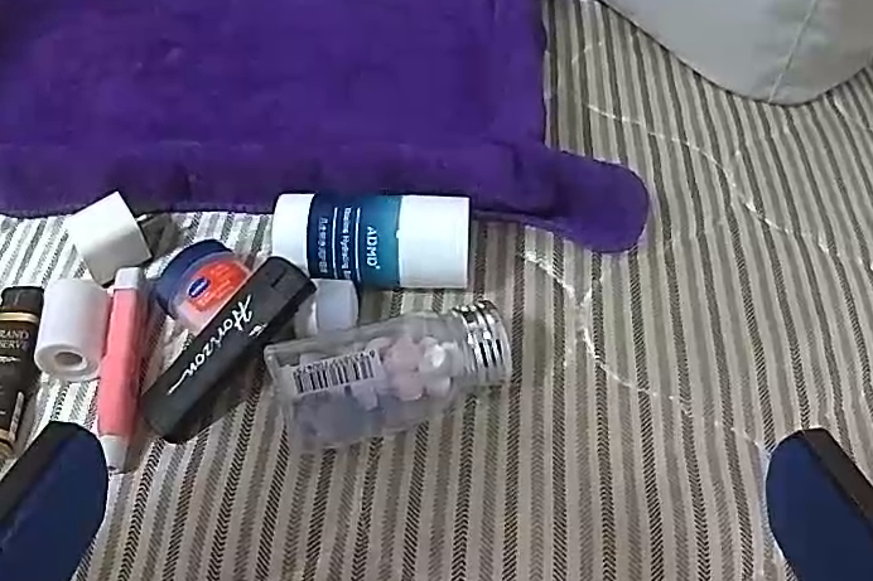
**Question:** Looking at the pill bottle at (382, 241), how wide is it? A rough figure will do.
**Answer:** Approximately 3 cm

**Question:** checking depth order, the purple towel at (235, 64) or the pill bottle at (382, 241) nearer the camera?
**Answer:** The pill bottle

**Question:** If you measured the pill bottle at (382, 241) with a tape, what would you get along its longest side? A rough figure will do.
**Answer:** Approximately 7 cm

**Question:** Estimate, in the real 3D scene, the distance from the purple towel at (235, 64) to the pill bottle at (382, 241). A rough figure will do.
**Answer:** Approximately 17 cm

